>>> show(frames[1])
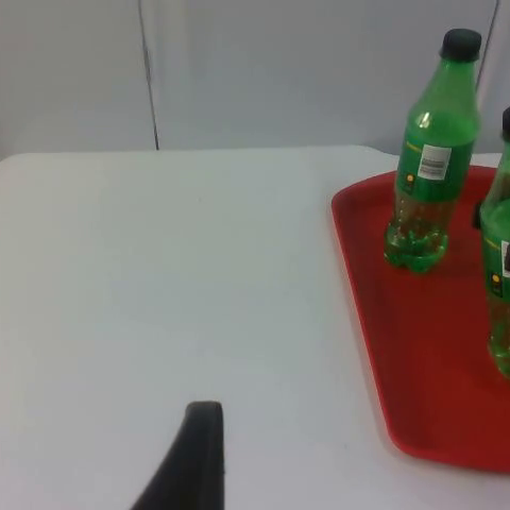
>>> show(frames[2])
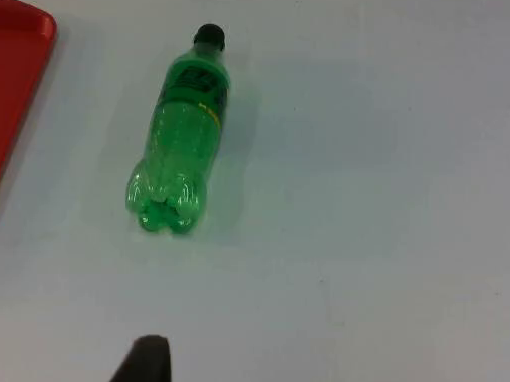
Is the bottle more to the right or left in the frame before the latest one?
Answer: right
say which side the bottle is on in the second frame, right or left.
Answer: left
